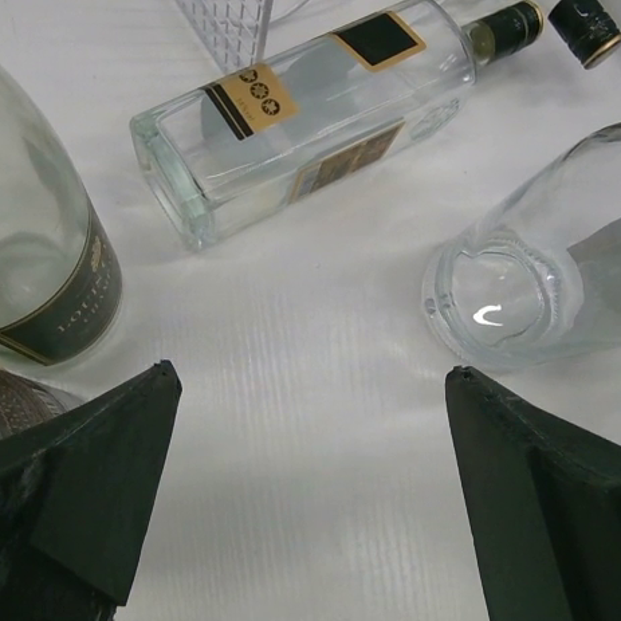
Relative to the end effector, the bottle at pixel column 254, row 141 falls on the left.
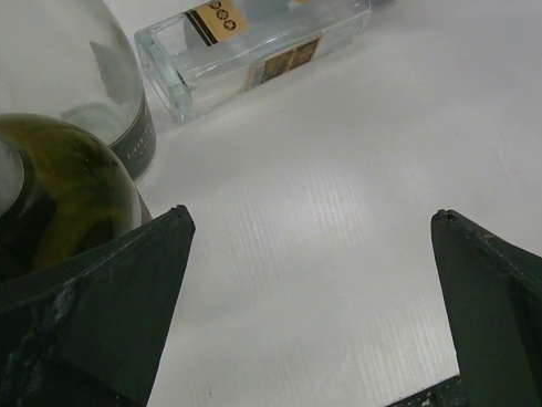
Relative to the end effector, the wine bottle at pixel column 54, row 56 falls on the left.
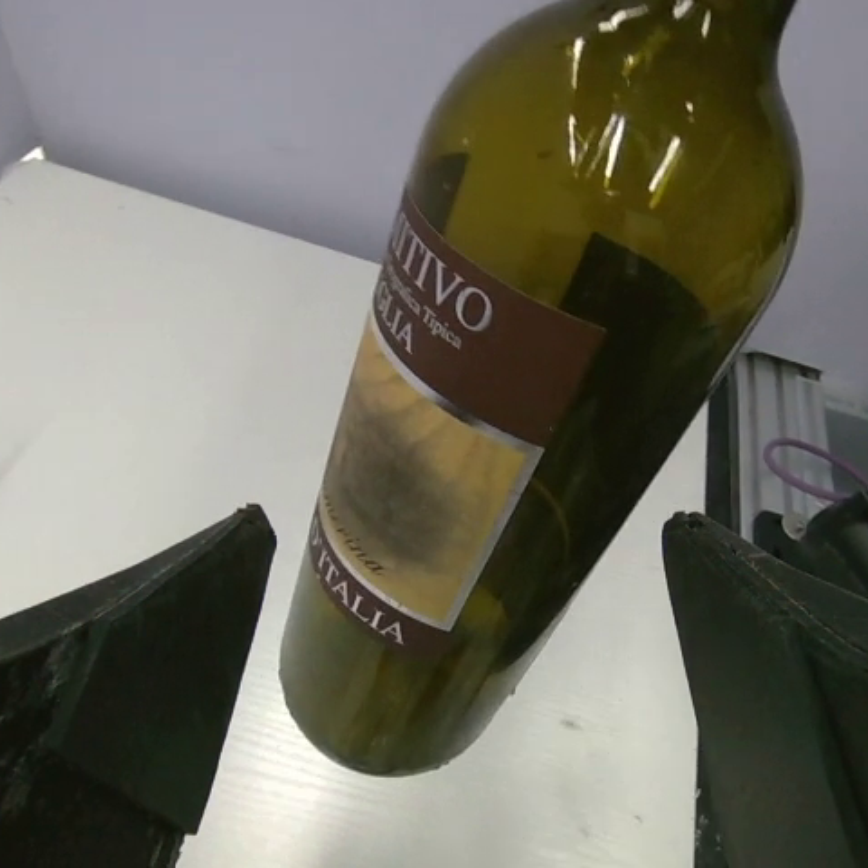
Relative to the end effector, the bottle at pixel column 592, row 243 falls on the right.
